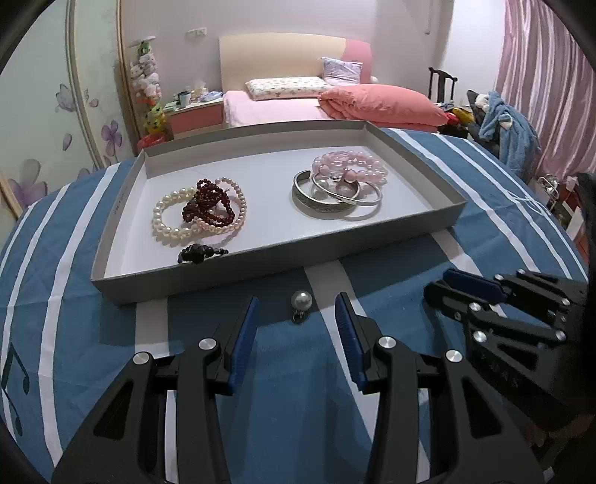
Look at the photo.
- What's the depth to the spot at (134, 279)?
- 11.5 cm.
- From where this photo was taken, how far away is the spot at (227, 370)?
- 6.7 cm.
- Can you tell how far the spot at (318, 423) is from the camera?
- 9.6 cm.
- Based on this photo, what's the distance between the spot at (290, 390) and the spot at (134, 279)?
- 11.4 cm.
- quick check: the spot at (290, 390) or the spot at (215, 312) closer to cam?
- The spot at (290, 390).
